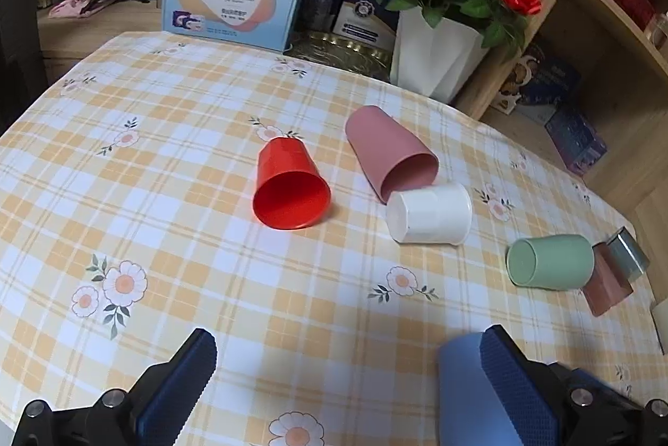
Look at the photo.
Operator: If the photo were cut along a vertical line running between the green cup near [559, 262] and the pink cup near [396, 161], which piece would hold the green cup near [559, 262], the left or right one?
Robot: right
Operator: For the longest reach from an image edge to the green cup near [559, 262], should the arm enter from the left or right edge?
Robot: left
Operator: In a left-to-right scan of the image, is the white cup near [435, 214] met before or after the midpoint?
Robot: after
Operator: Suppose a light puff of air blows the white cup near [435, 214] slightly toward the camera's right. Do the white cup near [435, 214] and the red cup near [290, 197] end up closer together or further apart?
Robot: further apart
